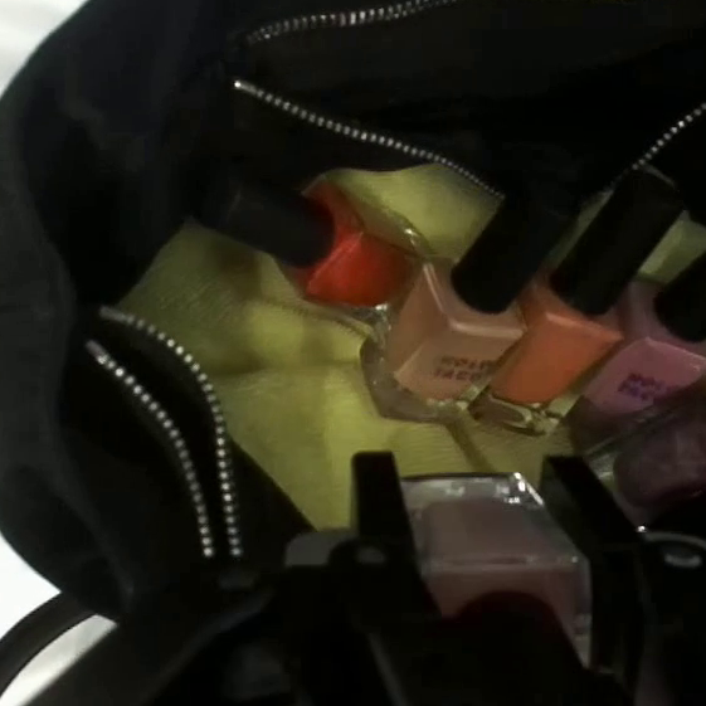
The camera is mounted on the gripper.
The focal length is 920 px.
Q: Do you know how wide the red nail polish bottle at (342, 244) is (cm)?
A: 2.9 cm
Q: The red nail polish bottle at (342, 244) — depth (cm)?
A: 24.4 cm
